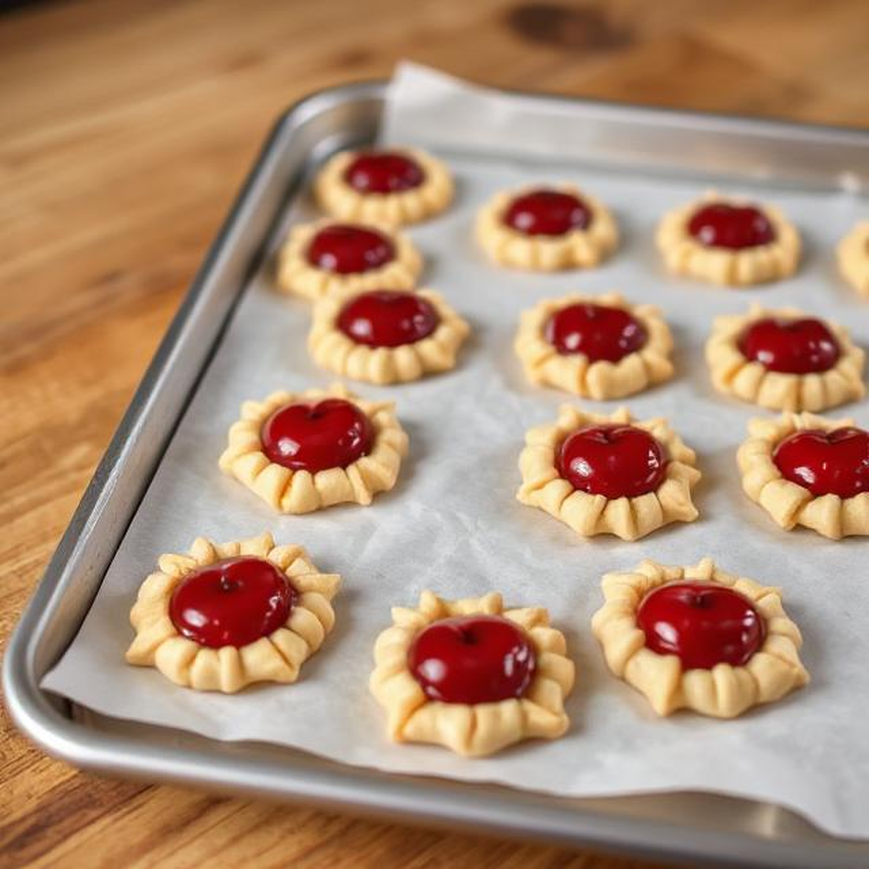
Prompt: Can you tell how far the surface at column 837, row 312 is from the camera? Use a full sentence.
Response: The estimated depth of the surface at column 837, row 312 from the camera is 68 cm.

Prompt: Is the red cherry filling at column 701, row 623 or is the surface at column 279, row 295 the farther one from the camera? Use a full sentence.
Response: Of the pair the red cherry filling at column 701, row 623 and the surface at column 279, row 295, the one farther out is the surface at column 279, row 295.

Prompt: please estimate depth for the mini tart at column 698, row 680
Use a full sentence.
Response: The distance between the camera and the mini tart at column 698, row 680 comes out to 53 cm.

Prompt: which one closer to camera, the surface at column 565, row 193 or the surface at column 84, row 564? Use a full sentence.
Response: In the depth comparison of the surface at column 565, row 193 and the surface at column 84, row 564, the closer one is the surface at column 84, row 564.

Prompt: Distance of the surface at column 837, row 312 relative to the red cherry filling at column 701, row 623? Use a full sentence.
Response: The straight-line distance between the red cherry filling at column 701, row 623 and the surface at column 837, row 312 is 17 cm.

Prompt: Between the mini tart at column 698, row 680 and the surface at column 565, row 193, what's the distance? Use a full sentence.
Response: The segment joining the mini tart at column 698, row 680 and the surface at column 565, row 193 has a length of 23 cm.

